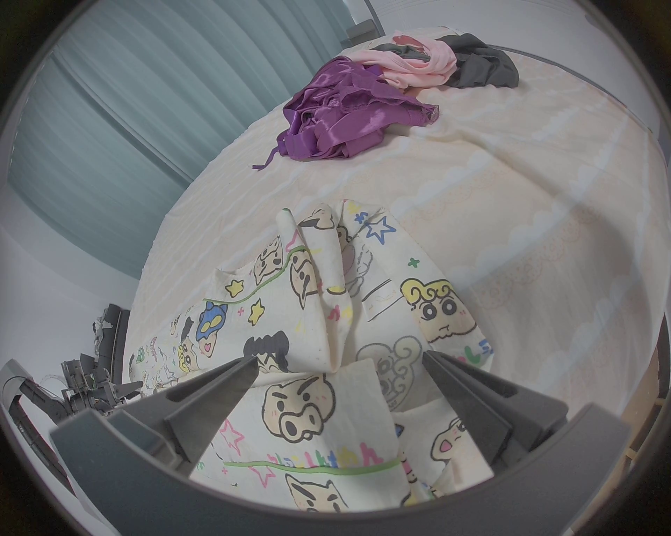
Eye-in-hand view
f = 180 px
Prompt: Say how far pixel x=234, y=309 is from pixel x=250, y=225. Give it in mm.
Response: 128 millimeters

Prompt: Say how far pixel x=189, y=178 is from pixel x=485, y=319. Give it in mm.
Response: 1801 millimeters

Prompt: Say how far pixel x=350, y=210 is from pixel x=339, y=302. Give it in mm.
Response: 85 millimeters

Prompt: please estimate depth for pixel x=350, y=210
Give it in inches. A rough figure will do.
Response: 6 inches

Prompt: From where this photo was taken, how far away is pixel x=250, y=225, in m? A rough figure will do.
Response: 0.24 meters

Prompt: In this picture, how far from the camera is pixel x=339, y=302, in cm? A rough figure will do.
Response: 11 centimeters

